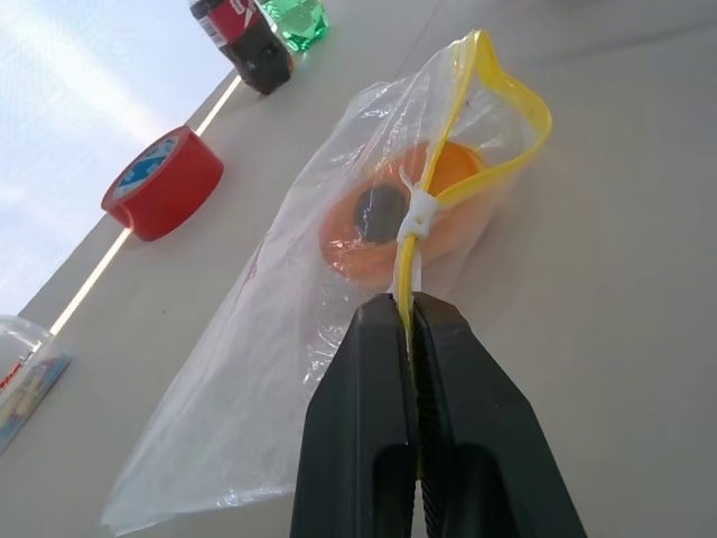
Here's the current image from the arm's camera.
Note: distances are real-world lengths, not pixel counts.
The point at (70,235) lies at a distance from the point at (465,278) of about 66.7 cm.
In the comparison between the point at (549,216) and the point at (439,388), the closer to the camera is the point at (439,388).
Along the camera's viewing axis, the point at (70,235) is 64.2 cm out.
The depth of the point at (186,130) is 40.3 cm.
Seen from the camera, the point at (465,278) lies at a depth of 16.4 cm.
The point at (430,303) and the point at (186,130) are 38.3 cm apart.
